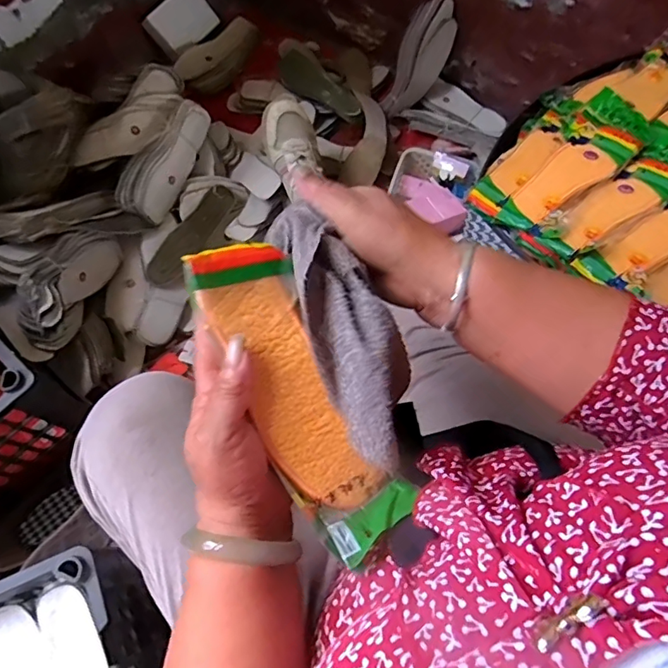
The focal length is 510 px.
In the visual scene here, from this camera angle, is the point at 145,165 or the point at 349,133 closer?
the point at 145,165

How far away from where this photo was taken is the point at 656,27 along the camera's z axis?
844 mm

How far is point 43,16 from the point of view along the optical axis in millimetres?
969

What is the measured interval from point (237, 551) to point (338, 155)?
0.906 meters

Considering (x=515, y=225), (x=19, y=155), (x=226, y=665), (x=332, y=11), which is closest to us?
(x=226, y=665)

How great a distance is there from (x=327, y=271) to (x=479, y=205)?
399mm

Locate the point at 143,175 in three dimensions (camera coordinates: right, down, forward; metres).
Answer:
(-0.332, -0.277, 0.890)

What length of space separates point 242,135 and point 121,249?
36.5 cm

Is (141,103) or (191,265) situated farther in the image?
(141,103)

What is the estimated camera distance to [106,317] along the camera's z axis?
2.836 feet

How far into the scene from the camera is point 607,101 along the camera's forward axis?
64.3 centimetres

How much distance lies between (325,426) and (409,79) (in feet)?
3.122

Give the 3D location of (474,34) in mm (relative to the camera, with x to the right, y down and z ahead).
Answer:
(286, -610, 1022)

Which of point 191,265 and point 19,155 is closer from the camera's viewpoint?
point 191,265

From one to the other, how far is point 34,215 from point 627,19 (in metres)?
1.031

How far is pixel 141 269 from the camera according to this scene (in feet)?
3.046

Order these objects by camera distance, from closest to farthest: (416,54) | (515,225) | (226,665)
1. (226,665)
2. (515,225)
3. (416,54)

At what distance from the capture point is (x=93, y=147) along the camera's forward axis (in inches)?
36.92

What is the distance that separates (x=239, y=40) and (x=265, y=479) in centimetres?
116.6

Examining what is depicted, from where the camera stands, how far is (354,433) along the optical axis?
0.312 metres

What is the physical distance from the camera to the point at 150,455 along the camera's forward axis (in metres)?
0.401

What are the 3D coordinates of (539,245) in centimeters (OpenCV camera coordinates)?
(24.8, -10.7, 60.4)

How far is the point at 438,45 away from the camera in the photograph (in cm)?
102.6
